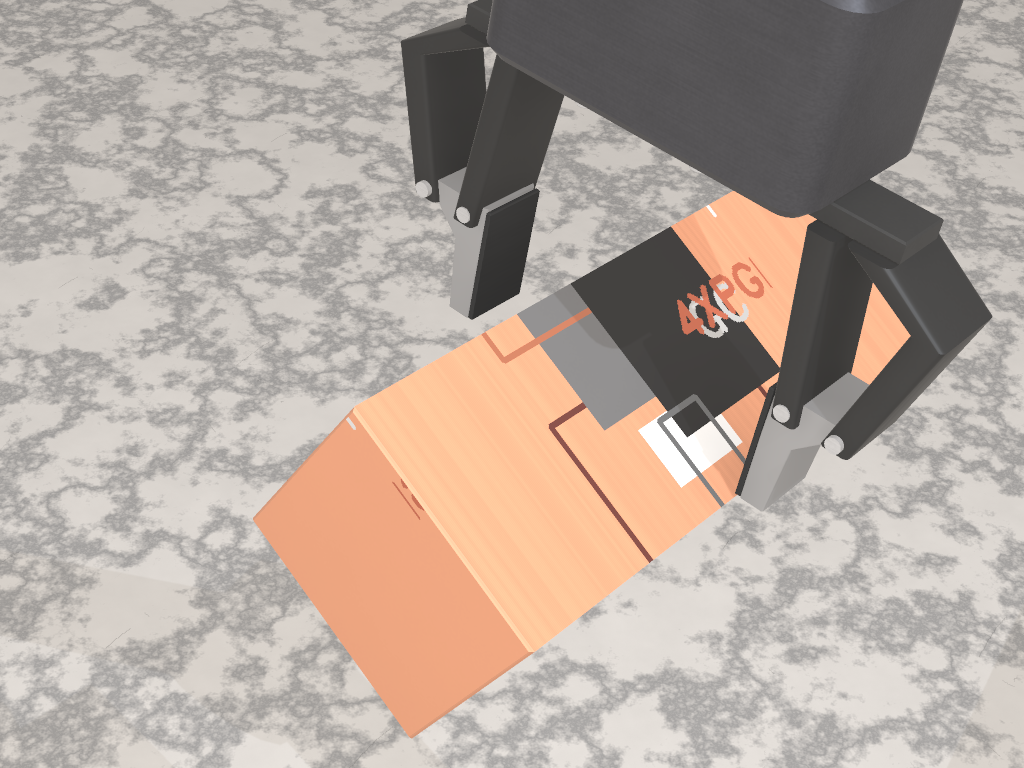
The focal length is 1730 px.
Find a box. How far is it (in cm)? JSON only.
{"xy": [547, 457], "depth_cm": 42.0}
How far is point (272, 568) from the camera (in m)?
1.549
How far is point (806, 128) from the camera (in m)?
0.364
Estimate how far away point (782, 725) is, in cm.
142.7
